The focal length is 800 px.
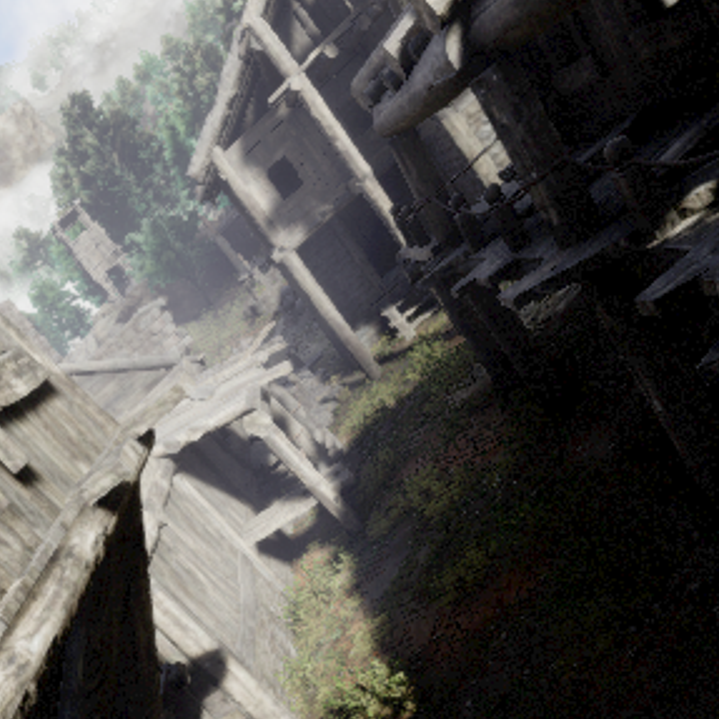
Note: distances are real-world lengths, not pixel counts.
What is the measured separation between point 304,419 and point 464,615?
1021 centimetres

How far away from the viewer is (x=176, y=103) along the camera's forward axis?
7797 centimetres

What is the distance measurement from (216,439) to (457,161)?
9109 millimetres

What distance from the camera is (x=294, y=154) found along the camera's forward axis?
23.1 m

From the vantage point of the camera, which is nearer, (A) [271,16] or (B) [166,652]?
(B) [166,652]

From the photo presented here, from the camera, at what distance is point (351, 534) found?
54.9ft

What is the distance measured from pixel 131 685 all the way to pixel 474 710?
4.62m

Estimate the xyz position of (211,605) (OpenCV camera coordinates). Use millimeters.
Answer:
(-2505, 4213, 13091)

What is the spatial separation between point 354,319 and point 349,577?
1177 centimetres

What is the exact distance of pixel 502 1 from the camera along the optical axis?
7010 mm

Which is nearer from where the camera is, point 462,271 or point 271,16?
point 462,271

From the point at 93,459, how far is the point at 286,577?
42.2 feet

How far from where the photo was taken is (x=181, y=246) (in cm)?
5052

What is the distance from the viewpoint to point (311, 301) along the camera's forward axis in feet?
84.5

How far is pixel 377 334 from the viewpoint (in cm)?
2618

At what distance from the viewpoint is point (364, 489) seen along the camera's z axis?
59.6 ft

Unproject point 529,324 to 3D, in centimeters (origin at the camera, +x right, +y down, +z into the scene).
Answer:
(339, -57, 1827)

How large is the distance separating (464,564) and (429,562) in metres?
1.12

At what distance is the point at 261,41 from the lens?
794 inches

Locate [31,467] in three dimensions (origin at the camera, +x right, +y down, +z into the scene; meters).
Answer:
(-1.94, 0.63, 4.46)
